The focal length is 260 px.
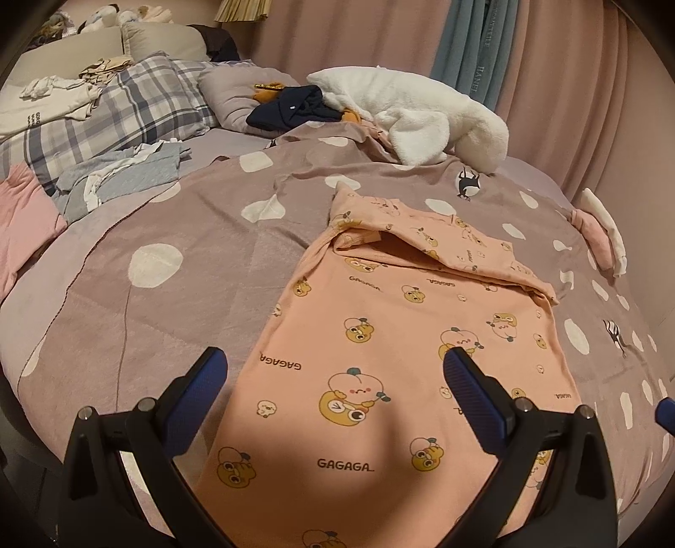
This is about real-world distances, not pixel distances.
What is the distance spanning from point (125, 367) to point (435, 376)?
0.23 meters

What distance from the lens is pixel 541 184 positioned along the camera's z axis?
0.83 m

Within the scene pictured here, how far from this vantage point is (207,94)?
0.57 meters

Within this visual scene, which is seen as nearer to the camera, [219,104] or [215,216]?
[215,216]

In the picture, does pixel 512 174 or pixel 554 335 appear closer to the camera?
pixel 554 335

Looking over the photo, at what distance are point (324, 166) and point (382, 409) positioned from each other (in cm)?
41.3

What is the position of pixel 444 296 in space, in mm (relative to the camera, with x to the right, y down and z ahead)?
(112, 22, 257)

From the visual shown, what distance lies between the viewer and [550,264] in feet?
1.32

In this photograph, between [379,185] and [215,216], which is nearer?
[215,216]

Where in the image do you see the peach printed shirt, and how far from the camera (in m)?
(405,350), 0.196 m

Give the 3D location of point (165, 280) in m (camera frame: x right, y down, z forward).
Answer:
(-0.162, 0.004, 0.204)

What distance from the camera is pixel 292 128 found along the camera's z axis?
1.851 ft

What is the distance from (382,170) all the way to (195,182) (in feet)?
1.21

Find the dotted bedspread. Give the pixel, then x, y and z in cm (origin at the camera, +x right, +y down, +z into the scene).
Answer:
(177, 269), at (-15.6, -0.6, 21.7)

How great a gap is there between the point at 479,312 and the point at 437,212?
0.838 feet

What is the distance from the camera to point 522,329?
239mm

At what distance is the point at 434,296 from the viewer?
25.5cm

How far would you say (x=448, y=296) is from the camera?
25.7 cm

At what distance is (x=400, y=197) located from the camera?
0.45 m

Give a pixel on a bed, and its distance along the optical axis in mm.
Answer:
[177, 295], 195 mm
